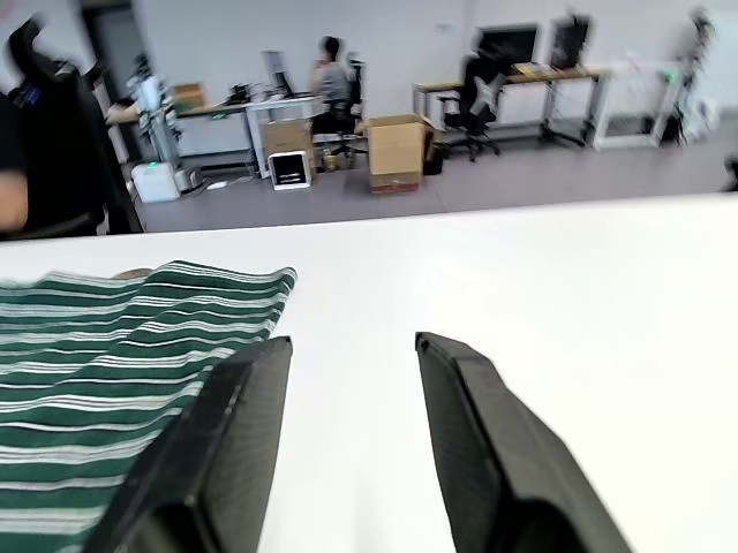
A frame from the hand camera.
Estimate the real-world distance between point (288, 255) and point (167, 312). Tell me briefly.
Just about 5.2in.
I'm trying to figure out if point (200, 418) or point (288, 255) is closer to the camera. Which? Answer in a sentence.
Point (200, 418) is the nearer one.
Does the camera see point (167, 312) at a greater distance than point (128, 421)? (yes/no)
Yes
